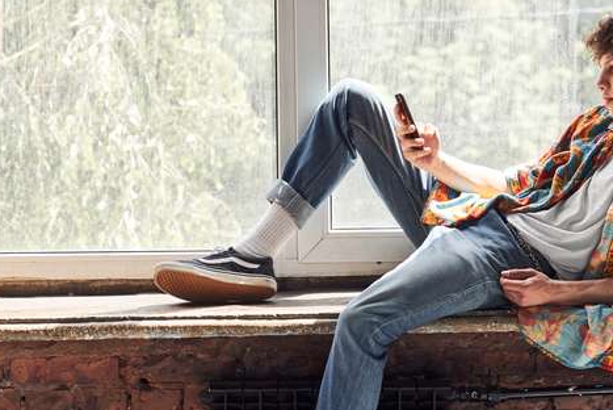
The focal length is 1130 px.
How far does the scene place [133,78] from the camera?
9.38 ft

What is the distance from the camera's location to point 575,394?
8.30 ft

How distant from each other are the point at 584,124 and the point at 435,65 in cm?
42

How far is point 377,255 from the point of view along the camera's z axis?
9.40 feet

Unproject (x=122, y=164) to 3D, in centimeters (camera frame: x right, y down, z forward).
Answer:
(-46, -10, 287)

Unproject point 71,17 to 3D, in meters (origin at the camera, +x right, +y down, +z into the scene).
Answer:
(-0.58, -0.46, 2.86)

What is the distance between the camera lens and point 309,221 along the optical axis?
2.86m

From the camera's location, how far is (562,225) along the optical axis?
2537 millimetres

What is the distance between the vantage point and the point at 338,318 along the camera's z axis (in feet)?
8.16

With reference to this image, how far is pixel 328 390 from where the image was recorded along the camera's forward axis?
7.76 feet

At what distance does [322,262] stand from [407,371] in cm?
43

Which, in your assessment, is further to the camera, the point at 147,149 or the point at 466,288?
the point at 147,149

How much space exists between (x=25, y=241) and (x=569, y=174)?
1.36 meters

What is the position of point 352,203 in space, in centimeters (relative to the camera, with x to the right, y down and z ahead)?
(12, 0, 289)

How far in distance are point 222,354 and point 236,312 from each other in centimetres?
11

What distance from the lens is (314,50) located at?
284 centimetres

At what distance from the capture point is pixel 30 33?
2.86 metres

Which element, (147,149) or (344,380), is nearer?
(344,380)

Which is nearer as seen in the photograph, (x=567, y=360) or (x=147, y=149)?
(x=567, y=360)

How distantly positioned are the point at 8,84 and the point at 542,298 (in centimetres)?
143

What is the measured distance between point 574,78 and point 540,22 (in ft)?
0.53
